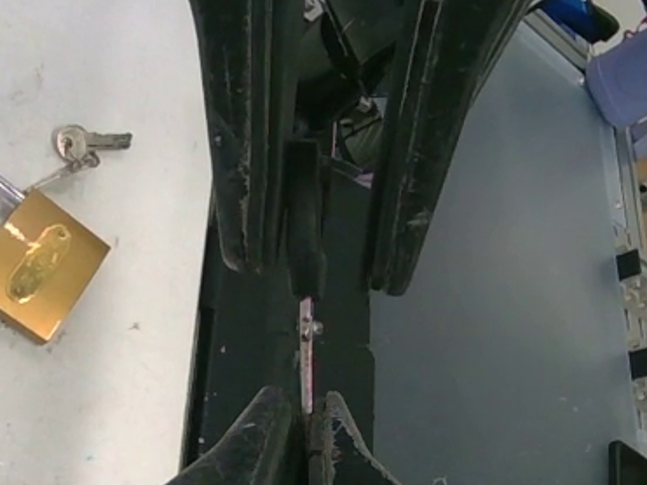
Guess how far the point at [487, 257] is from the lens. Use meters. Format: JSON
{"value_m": 0.682}

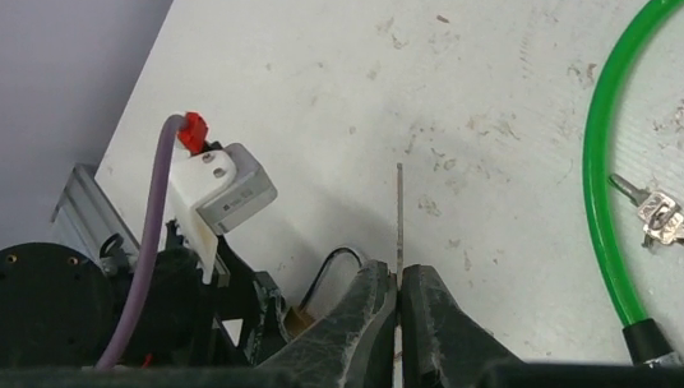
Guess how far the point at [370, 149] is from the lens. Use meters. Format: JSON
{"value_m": 0.432}

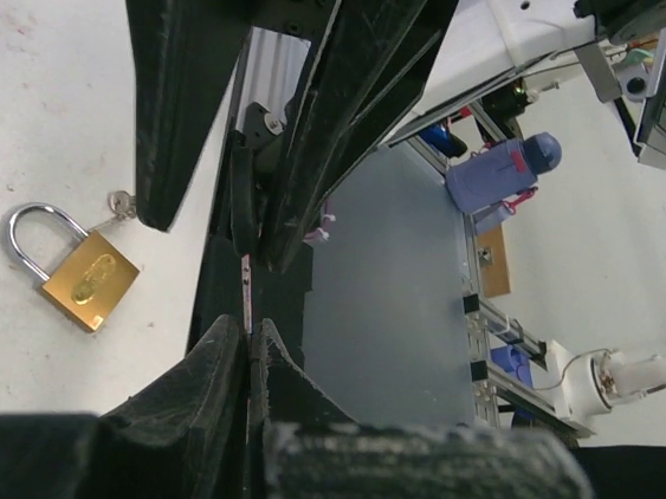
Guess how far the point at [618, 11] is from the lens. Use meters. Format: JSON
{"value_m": 0.395}

